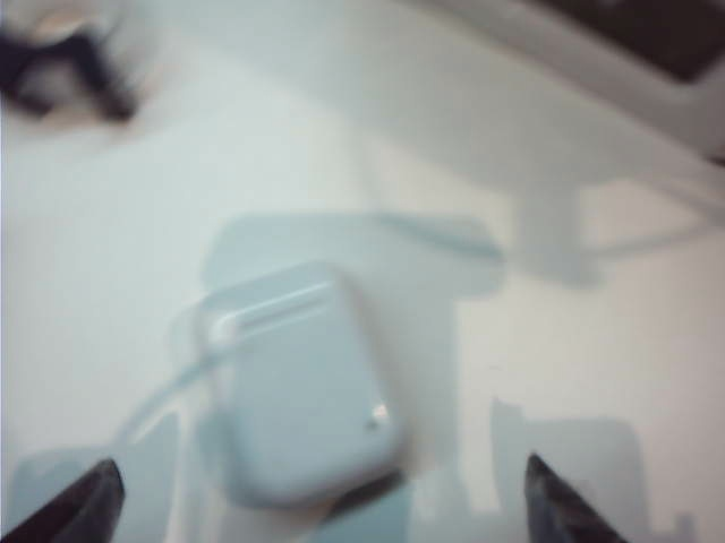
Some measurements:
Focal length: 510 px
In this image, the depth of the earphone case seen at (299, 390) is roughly 135 millimetres.
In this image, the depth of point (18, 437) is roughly 126 millimetres.
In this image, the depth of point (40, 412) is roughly 129 millimetres.
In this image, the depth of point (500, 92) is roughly 174 millimetres.
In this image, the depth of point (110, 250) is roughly 142 millimetres.
